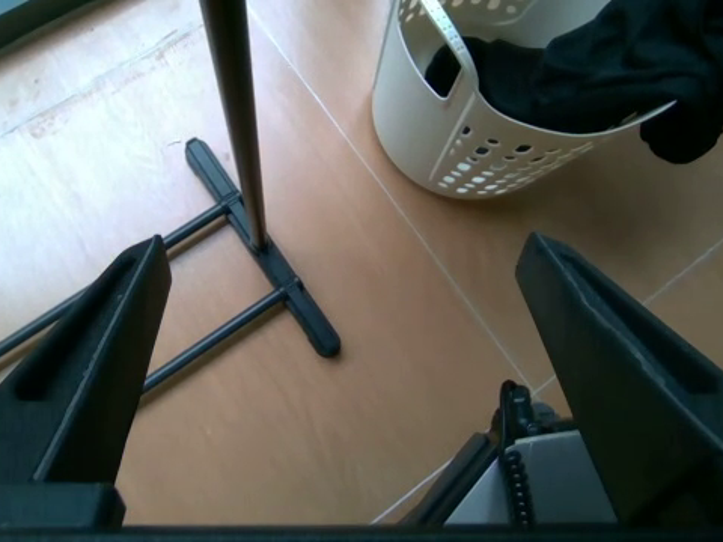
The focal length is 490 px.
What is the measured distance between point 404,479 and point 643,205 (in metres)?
0.60

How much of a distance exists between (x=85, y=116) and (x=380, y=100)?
0.46 metres

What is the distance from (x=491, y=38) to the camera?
84.4 cm

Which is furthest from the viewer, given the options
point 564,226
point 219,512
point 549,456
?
point 564,226

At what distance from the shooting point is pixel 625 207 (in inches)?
34.06

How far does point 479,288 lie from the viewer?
799mm

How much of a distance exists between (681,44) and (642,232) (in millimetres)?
364

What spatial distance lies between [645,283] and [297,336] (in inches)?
22.45

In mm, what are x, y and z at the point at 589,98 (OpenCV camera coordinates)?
(264, -202, 602)

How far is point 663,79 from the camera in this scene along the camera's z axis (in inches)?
21.92

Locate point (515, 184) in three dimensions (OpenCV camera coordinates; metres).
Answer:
(0.212, -0.121, 0.711)

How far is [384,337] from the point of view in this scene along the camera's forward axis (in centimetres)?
76.0

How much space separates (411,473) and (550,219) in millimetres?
461

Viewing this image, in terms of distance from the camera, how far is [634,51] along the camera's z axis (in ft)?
1.95

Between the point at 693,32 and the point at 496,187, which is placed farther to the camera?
the point at 496,187

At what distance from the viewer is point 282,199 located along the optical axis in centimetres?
77.0

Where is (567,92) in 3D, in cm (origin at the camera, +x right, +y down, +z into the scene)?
(26.6, -23.4, 67.2)

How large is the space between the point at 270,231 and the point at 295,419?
0.29 meters

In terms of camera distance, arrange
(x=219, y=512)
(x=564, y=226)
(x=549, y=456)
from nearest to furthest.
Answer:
1. (x=549, y=456)
2. (x=219, y=512)
3. (x=564, y=226)

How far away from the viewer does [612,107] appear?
22.94 inches

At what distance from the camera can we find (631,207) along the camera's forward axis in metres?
0.87

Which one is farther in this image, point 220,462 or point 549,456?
point 220,462
